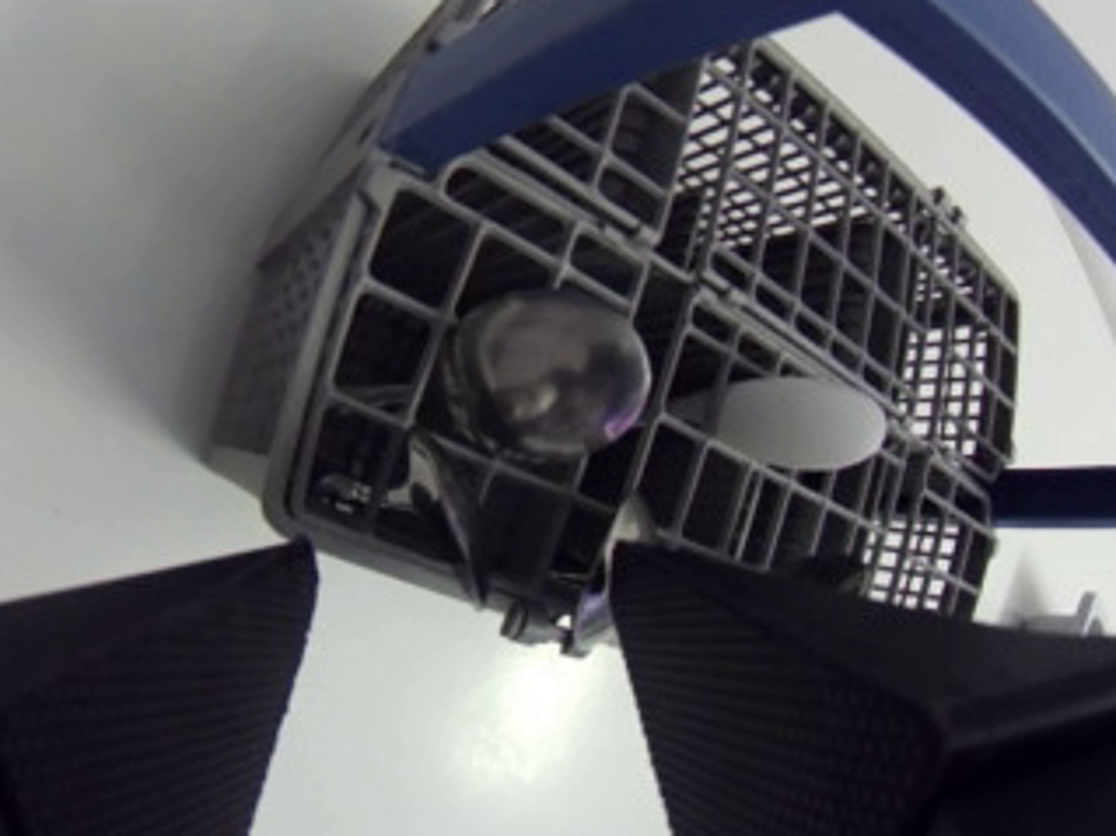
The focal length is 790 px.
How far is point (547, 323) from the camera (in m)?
0.12
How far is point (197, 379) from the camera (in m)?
0.23
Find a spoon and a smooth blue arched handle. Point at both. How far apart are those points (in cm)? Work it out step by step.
Spoon: at (564, 379), depth: about 12.2 cm
Smooth blue arched handle: at (998, 50), depth: about 6.2 cm
Offset across the image: about 5.1 cm
Depth offset = 12.2 - 6.2 = 6.0 cm
Straight-line distance = sqrt(offset across the image^2 + depth offset^2) = sqrt(5.1^2 + 6.0^2) = 7.9 cm
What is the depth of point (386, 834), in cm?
24.1
